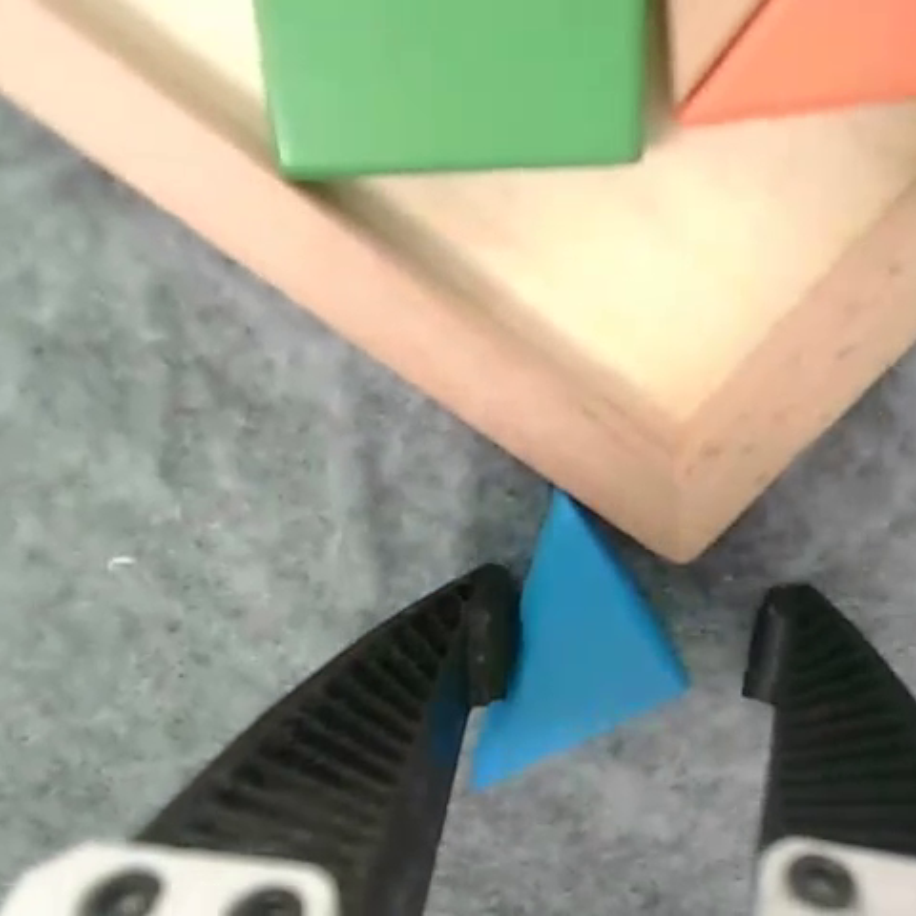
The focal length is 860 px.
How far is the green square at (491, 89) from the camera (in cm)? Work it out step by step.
Real size ~ 3.4 cm
Edges: (268, 89), (642, 89)
Size in the image = 642 - 268 = 374 px
Distance = focal length * real size / size in the image = 860 * 3.4 / 374 = 7.8 cm
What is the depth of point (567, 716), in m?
0.114
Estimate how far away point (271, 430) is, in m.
0.106
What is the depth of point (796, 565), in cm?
11.4
